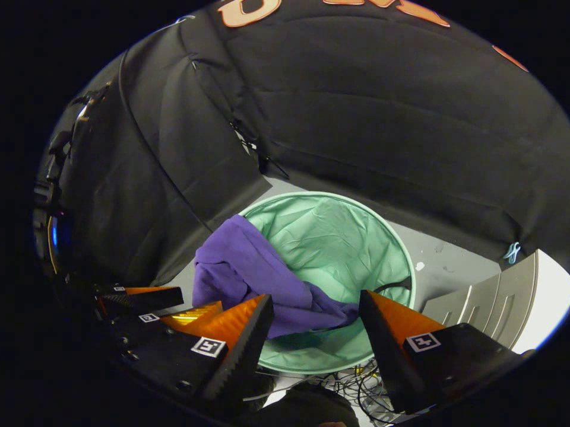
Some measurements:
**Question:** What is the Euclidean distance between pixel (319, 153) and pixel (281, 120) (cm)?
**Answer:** 25.2 centimeters.

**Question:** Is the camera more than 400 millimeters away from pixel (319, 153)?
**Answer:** Yes.

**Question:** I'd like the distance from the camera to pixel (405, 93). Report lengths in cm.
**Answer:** 37.2 centimeters.

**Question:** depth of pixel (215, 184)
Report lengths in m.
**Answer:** 0.967 meters.

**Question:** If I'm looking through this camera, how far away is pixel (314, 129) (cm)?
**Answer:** 71.7 centimeters.

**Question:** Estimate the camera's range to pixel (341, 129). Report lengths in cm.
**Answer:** 64.3 centimeters.

